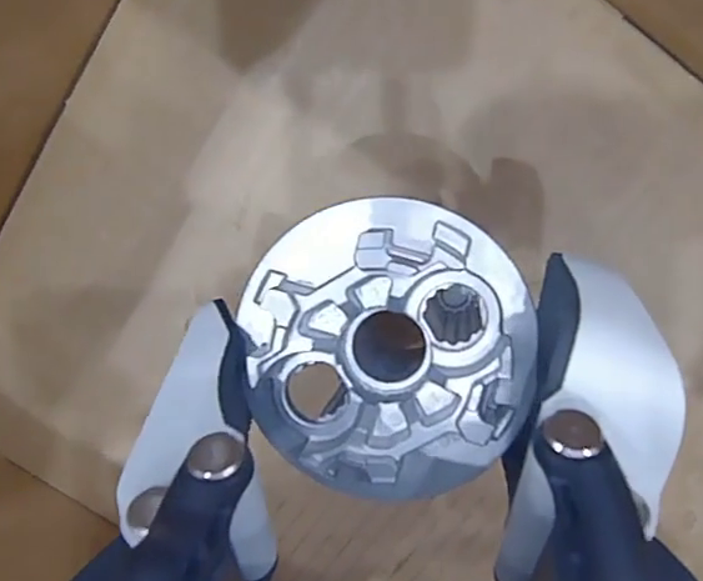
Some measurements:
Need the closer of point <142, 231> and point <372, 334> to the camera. point <372, 334>
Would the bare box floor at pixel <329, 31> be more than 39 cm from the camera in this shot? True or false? false
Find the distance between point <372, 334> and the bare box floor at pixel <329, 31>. 9.2 cm
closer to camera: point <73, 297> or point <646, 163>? point <646, 163>
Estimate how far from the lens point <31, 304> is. 19.3 cm
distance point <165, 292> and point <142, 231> 1.9 cm
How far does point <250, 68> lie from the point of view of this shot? 16.9 cm
